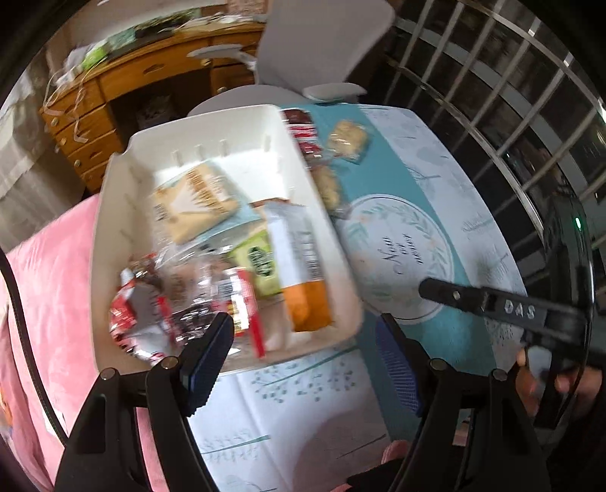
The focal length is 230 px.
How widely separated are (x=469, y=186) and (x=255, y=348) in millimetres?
546

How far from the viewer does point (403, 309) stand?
283 millimetres

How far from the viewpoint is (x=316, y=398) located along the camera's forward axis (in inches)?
8.93

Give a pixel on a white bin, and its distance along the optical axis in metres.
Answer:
(212, 117), 0.270 metres

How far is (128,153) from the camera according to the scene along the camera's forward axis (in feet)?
0.822

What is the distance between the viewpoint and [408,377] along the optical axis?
0.073 meters

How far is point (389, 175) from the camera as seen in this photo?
0.380 meters

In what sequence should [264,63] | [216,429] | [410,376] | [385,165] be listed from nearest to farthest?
1. [410,376]
2. [216,429]
3. [385,165]
4. [264,63]

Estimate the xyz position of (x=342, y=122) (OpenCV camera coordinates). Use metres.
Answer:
(0.078, -0.254, 0.387)

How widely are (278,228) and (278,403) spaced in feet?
0.620

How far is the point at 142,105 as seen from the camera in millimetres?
966

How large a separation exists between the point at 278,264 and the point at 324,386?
5.78 inches

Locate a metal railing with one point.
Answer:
(492, 95)

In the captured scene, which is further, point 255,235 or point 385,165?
point 385,165

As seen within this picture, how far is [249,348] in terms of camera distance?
209 millimetres

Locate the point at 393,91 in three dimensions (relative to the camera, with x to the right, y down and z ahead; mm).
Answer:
(350, -630, 677)

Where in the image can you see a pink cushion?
[49,273]

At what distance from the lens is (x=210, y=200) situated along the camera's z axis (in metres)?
0.268

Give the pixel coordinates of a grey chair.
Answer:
(322, 42)

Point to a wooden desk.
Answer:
[125,83]

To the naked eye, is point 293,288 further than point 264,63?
No

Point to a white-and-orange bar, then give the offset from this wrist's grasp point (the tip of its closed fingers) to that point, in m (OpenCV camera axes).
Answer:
(299, 273), offset (-0.001, -0.020, 0.078)

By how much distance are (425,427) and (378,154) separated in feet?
1.454
